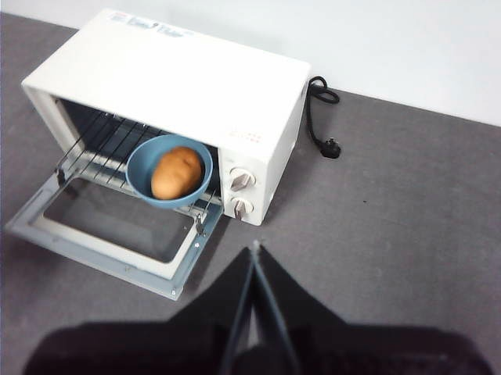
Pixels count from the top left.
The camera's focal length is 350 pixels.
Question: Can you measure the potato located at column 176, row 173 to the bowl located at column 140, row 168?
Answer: approx. 67 mm

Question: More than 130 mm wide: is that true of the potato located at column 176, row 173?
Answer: no

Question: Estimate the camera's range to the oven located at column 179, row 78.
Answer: approx. 502 mm

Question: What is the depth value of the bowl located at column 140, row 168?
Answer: approx. 512 mm

